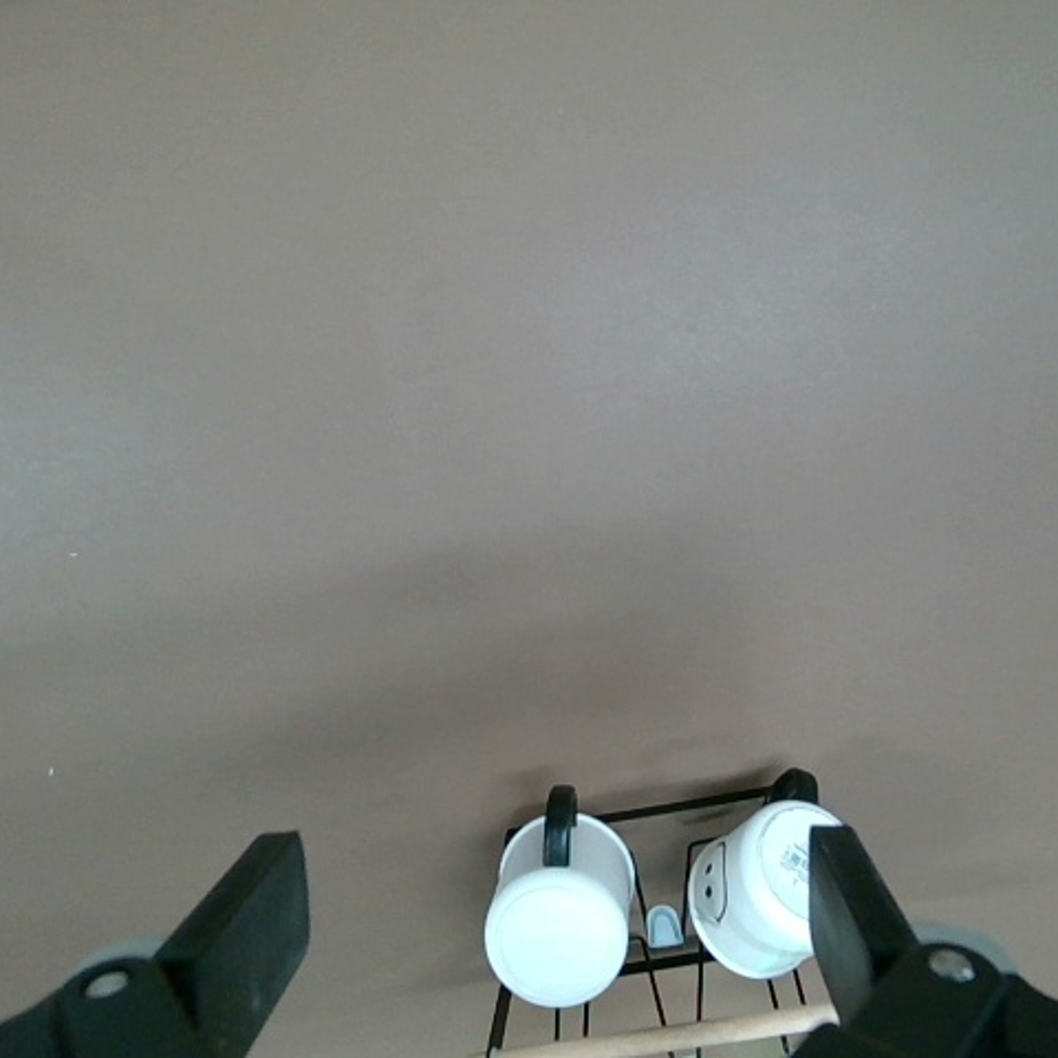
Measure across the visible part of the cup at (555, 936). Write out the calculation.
Actual span ≈ 11.6 cm
Opposite edges: (538, 1003), (587, 815)
Span in the image = √((587 − 538)² + (1003 − 815)²) = 194 px
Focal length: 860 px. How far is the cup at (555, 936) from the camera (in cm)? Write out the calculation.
Distance = focal length × actual span / span in the image = 860 × 11.6 / 194 = 51.4 cm
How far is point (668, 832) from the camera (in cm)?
66.1
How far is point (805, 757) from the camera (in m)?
0.650
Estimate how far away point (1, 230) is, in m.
0.594
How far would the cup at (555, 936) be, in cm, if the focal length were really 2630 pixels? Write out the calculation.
Distance = focal length × actual span / span in the image = 2630 × 11.6 / 194 = 157.3 cm
